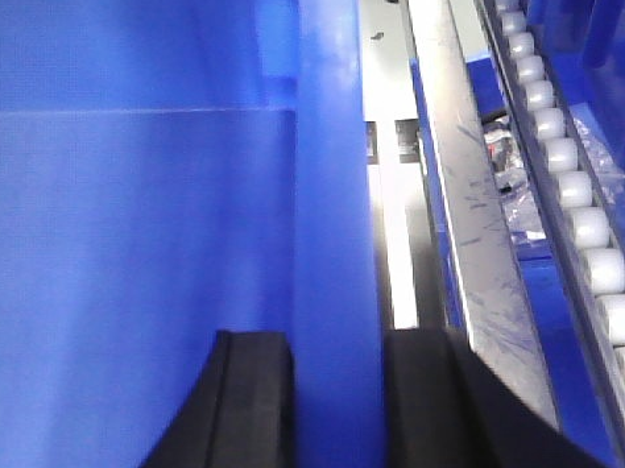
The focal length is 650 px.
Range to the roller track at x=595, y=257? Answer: 40.2 cm
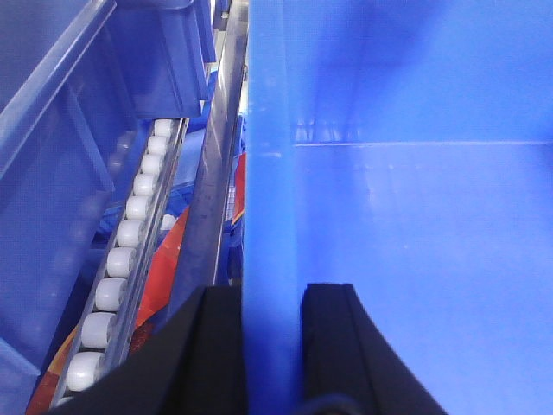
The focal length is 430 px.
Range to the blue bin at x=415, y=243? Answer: 29.8 cm
